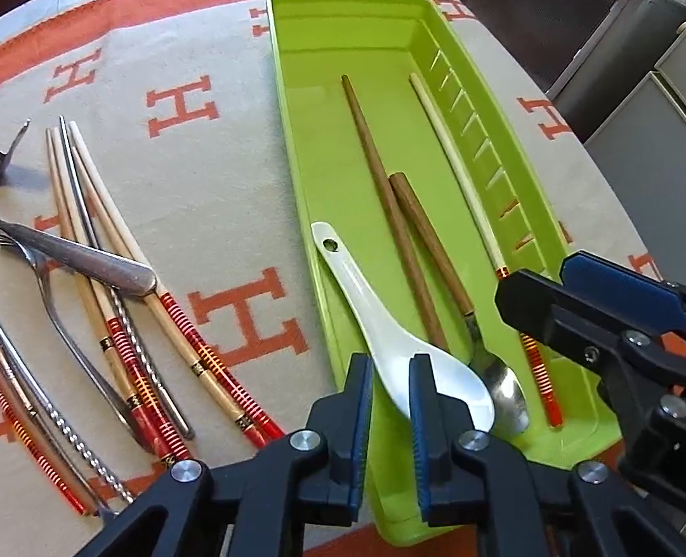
Point (542, 45) has a depth from the camera of 0.530m.
By my estimate, point (593, 77) is 0.479m from the camera.
Of the two, point (443, 545) and point (361, 202), the farther is point (361, 202).
The depth of point (523, 229) is 0.184m.
Looking through the camera, point (507, 59) is about 0.283m away.
The distance between the lens and point (136, 340) is 0.165m.
The direct distance between point (136, 340) and point (593, 77) works out to 0.692m.
